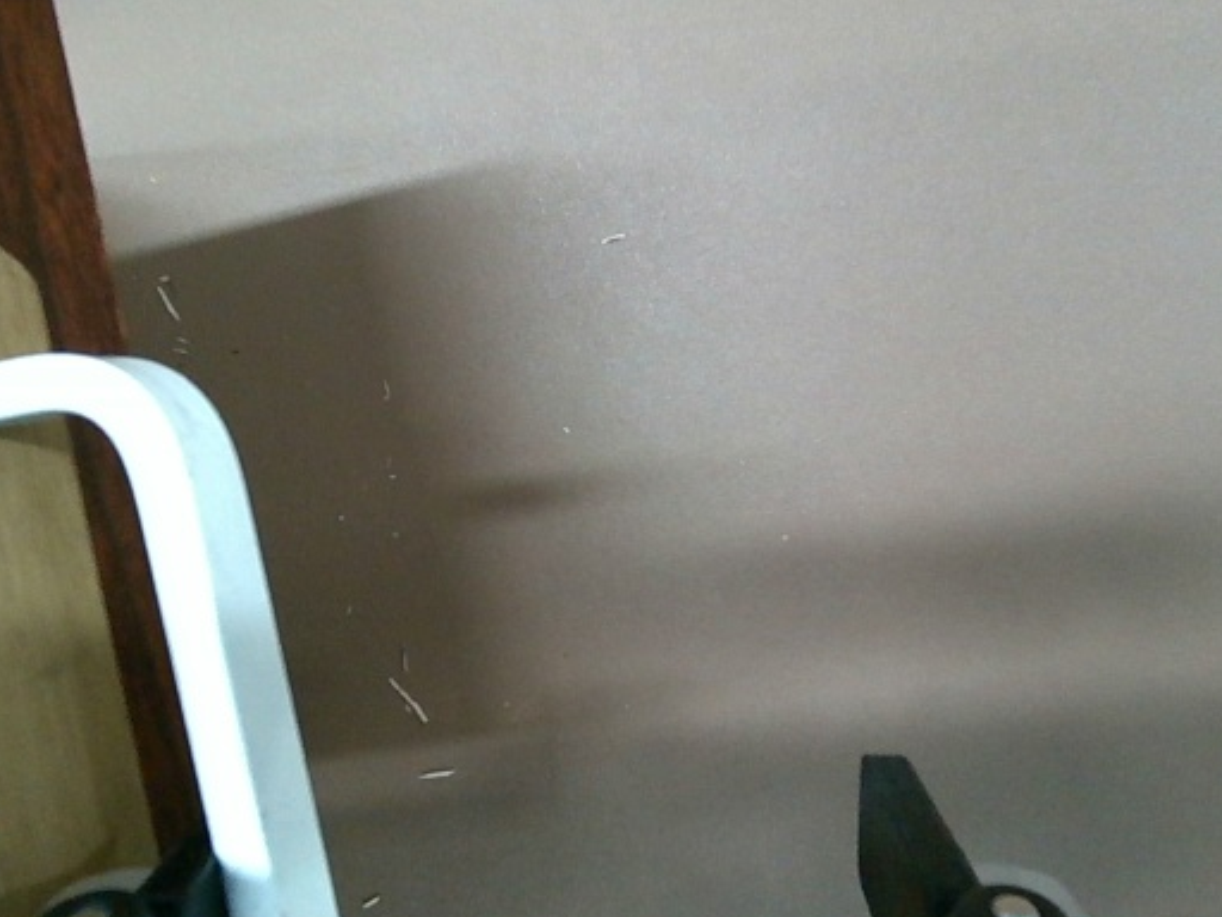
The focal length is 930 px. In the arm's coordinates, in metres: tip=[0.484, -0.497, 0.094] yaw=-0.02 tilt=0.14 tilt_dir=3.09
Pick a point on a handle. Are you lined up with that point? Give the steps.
Handle: at (211, 631)
Spot straight below the gripper: (662, 615)
Offset right in the picture ≈ -0.035 m
Offset up in the picture ≈ 0.042 m
Picture right, in the arm's axes = (cos(yaw), sin(yaw)) = (cos(-0.02), sin(-0.02)) = (1.000, -0.020)
Picture up, in the arm's axes = (-sin(yaw), cos(yaw)) = (0.020, 1.000)
Move = offset right × picture right + offset up × picture up = -0.035 × (1.000, -0.020) + 0.042 × (0.020, 1.000) = (-0.034, 0.043) m
Goal = tip + move = (0.484, -0.497) + (-0.034, 0.043) = (0.450, -0.454) m
Distance to move = √((-0.034)² + 0.043²) = 0.055 m
Lined up (within 0.02 m)? 0.055 ≥ 0.02, so no
